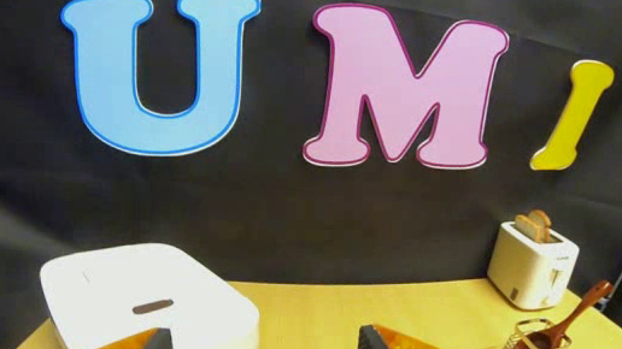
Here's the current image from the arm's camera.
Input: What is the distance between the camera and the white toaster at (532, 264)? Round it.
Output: 69 cm
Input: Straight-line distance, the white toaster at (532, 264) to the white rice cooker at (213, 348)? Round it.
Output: 65 cm
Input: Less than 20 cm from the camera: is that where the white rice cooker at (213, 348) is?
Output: No
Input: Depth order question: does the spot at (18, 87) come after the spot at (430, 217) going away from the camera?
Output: No
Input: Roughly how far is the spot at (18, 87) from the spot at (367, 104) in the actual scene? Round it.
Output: 62 cm
